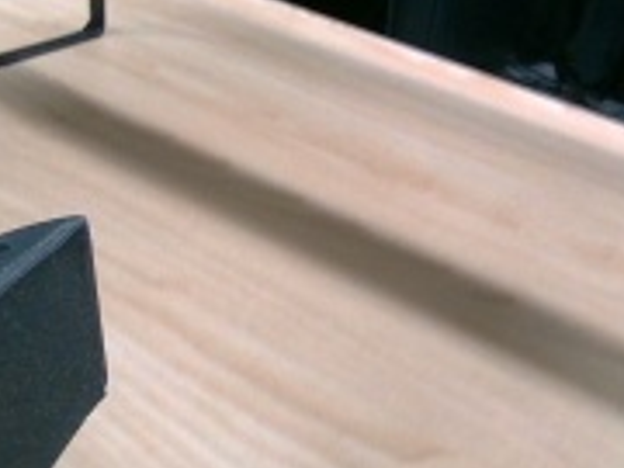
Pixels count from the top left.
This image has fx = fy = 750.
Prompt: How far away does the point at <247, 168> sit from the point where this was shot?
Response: It's about 40 cm away.

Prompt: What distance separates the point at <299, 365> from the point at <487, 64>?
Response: Close to 180 cm.

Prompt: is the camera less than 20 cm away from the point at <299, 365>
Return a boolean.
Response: False

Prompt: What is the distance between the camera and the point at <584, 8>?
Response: Maybe 200 cm.

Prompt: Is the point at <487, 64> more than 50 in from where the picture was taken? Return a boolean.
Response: True

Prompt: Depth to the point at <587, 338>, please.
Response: Around 31 cm.

